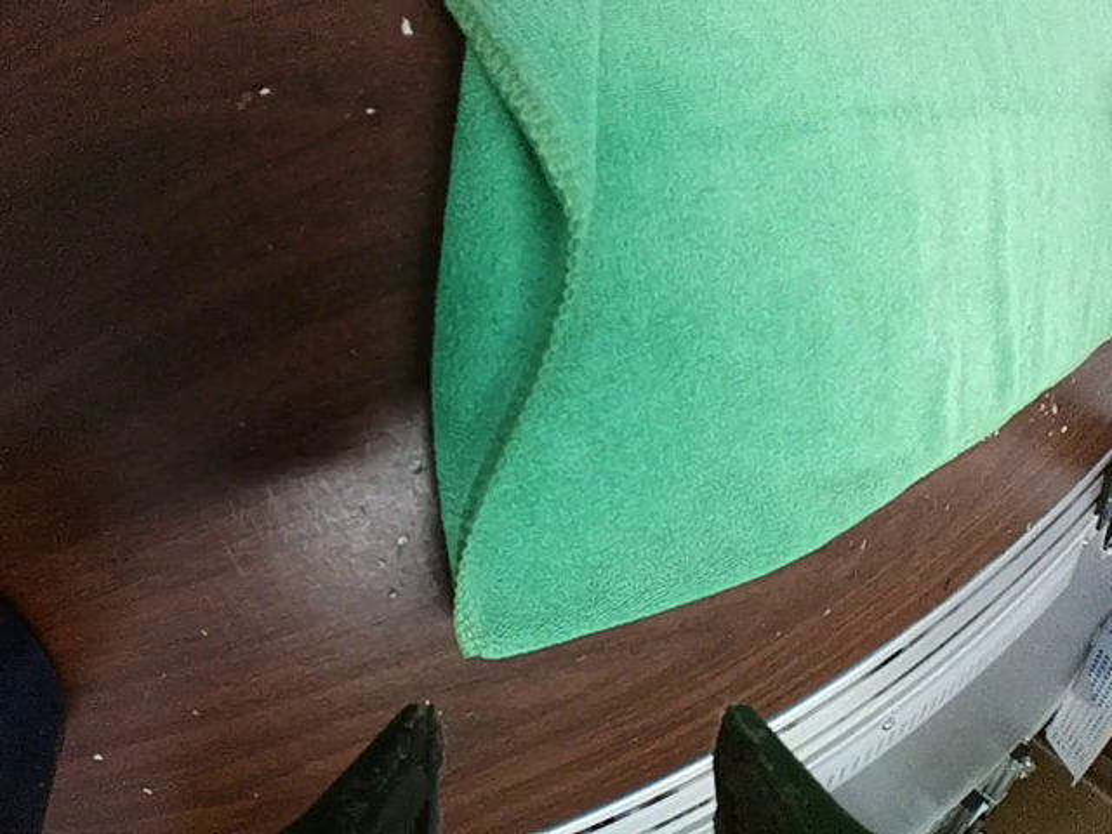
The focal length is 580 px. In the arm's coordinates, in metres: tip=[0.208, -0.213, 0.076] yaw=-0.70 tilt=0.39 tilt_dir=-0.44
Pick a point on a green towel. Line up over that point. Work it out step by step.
Green towel: at (774, 247)
Where the gripper would land: (483, 557)
Gap right in the image ≈ 0.089 m
Gap up in the image ≈ 0.081 m
Image right, in the arm's axes = (cos(yaw), sin(yaw)) = (cos(-0.70), sin(-0.70)) = (0.765, -0.644)
Image up, in the arm's axes = (-sin(yaw), cos(yaw)) = (0.644, 0.765)
Move = gap right · image right + gap up · image up = 0.089 · (0.765, -0.644) + 0.081 · (0.644, 0.765) = (0.120, 0.005) m
Goal = tip + move = (0.208, -0.213) + (0.120, 0.005) = (0.328, -0.208) m
Distance to move = √(0.120² + 0.005²) = 0.120 m
Lined up before moving (within 0.02 m)? 0.120 ≥ 0.02, so no
